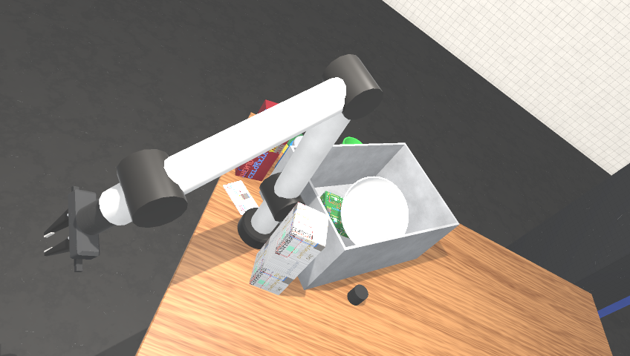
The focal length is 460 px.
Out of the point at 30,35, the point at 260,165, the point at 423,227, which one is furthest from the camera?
the point at 30,35

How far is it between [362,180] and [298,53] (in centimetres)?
191.5

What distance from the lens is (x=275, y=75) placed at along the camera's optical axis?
254.4cm

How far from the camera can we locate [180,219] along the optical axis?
65.42 inches

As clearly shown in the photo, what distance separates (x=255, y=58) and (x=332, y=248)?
1.879 meters

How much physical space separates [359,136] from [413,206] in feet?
4.611

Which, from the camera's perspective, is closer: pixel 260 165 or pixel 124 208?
pixel 124 208

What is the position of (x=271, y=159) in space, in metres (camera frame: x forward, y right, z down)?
(1.054, -0.101, -0.042)

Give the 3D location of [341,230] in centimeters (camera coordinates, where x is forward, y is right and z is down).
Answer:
(110.8, 6.4, 12.7)

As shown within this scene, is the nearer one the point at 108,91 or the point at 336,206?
the point at 336,206

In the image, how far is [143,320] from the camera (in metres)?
1.376

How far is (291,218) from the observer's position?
833 millimetres

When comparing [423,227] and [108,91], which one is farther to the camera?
[108,91]

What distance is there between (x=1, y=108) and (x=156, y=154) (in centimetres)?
136.5

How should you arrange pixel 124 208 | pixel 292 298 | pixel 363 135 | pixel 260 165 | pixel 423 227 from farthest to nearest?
pixel 363 135 → pixel 423 227 → pixel 260 165 → pixel 292 298 → pixel 124 208

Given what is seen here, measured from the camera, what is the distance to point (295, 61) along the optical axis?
2.739m

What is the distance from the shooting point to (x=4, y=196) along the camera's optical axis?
4.607ft

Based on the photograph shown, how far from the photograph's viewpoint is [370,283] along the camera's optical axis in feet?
3.529

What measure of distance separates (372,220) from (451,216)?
19.2cm

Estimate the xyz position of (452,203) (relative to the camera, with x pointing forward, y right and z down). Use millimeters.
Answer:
(2603, 784, 147)

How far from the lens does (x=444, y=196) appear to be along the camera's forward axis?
8.575 ft

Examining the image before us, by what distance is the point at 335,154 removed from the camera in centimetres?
108.6

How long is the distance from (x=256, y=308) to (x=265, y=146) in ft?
1.314
